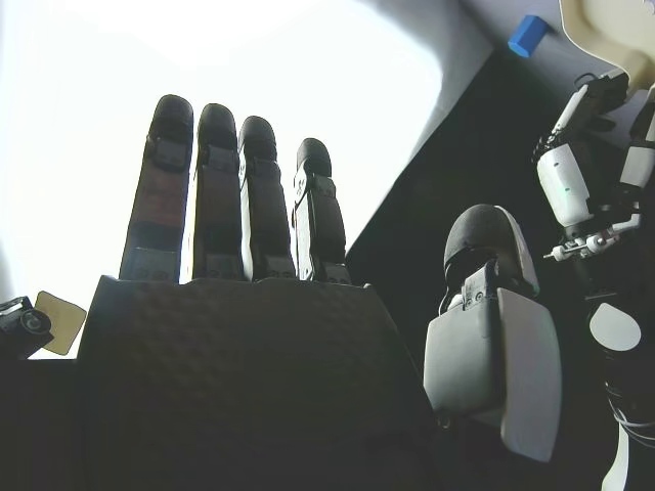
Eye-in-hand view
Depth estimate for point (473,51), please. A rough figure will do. 0.50 metres.
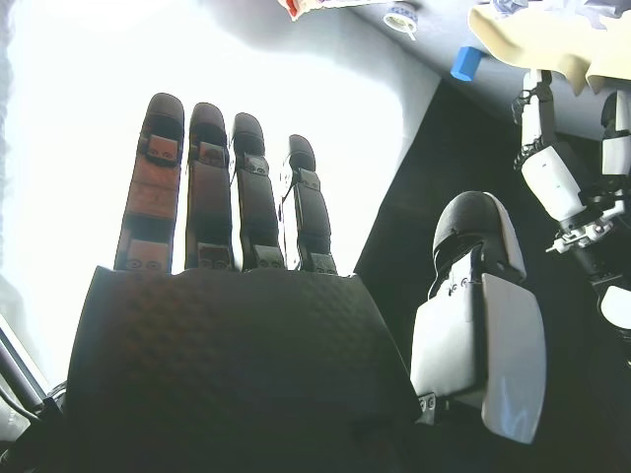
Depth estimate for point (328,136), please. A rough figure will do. 0.49 metres.
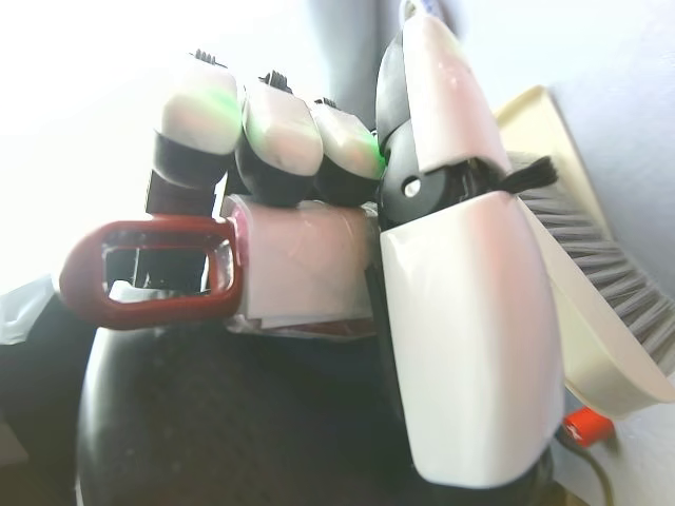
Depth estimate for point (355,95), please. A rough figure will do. 0.40 metres.
